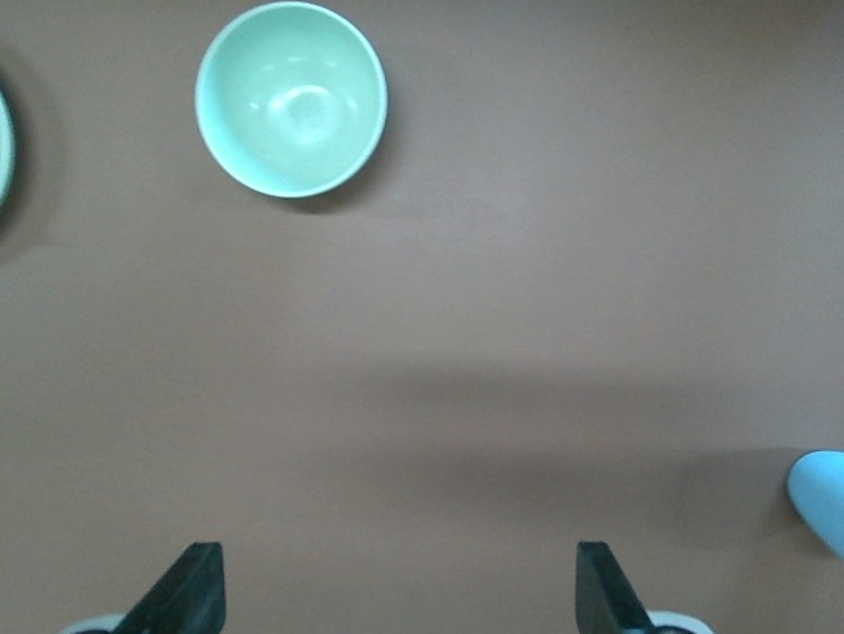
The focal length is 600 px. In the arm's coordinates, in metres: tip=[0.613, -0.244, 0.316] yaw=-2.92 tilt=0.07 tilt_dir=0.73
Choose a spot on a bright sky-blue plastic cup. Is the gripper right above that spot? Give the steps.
Bright sky-blue plastic cup: pixel (830, 483)
Going straight down, the gripper lands at: (451, 356)
Error right in the picture ≈ 0.271 m
Error up in the picture ≈ -0.084 m
Picture right, in the arm's axes = (cos(yaw), sin(yaw)) = (cos(-2.92), sin(-2.92)) = (-0.976, -0.220)
Picture up, in the arm's axes = (-sin(yaw), cos(yaw)) = (0.220, -0.976)
Move = error right · picture right + error up · picture up = 0.271 · (-0.976, -0.220) + (-0.084) · (0.220, -0.976) = (-0.283, 0.022) m
New position = tip + move = (0.613, -0.244) + (-0.283, 0.022) = (0.330, -0.222) m
Distance to move = √((-0.283)² + 0.022²) = 0.284 m
Lined up (within 0.02 m)? 0.284 ≥ 0.02, so no
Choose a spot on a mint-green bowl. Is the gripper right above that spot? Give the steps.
Mint-green bowl: pixel (291, 82)
Going straight down, the gripper lands at: (451, 356)
Error right in the picture ≈ -0.119 m
Error up in the picture ≈ 0.215 m
Picture right, in the arm's axes = (cos(yaw), sin(yaw)) = (cos(-2.92), sin(-2.92)) = (-0.976, -0.220)
Picture up, in the arm's axes = (-sin(yaw), cos(yaw)) = (0.220, -0.976)
Move = error right · picture right + error up · picture up = -0.119 · (-0.976, -0.220) + 0.215 · (0.220, -0.976) = (0.163, -0.184) m
New position = tip + move = (0.613, -0.244) + (0.163, -0.184) = (0.776, -0.428) m
Distance to move = √(0.163² + (-0.184)²) = 0.246 m
Lined up (within 0.02 m)? 0.246 ≥ 0.02, so no
